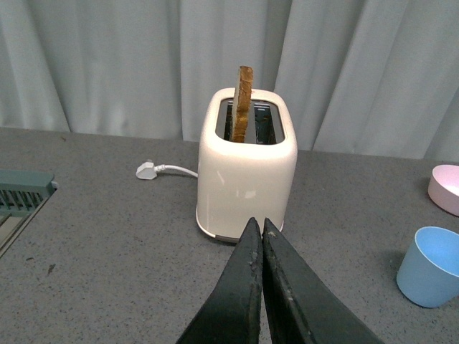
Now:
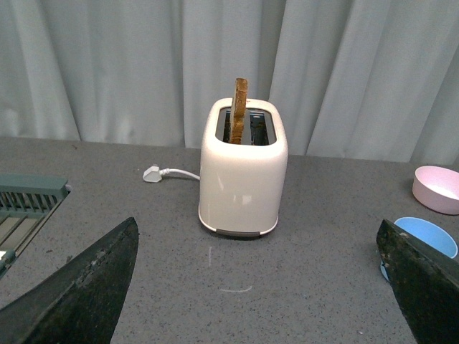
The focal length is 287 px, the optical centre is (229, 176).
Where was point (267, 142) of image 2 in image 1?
[274, 140]
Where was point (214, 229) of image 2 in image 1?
[213, 235]
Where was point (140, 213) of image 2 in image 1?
[132, 215]
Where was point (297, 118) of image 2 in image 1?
[305, 110]
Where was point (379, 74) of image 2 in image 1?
[397, 63]
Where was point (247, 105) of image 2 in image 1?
[252, 97]
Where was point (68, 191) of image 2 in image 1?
[54, 189]
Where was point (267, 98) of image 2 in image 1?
[273, 88]
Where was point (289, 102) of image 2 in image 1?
[296, 92]
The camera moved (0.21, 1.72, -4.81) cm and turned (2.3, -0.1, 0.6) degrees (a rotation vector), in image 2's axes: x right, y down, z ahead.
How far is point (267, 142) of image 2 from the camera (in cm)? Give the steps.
Same point in image 1: (274, 140)
Lens distortion: small
Corrected for the turn = (274, 140) rotated by (-2.3, 0.1, -0.6) degrees = (274, 151)
Shift in y = 151 - 142 = 9 px, too small to triangulate
Depth ≈ 43.1 cm
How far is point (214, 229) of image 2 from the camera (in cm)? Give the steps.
Same point in image 1: (213, 235)
Lens distortion: small
Corrected for the turn = (213, 235) rotated by (-2.3, 0.1, -0.6) degrees = (214, 247)
Shift in y = 247 - 229 = 18 px
Pixels from centre = 247 - 176 = 71 px
Depth = (focal length * move down - pixels from centre * move ahead) / shift = (287 * 1.72 - 71 * (-4.81)) / 18 = (493.64 - (-341.51)) / 18 = 835.15 / 18 = 46.4 cm
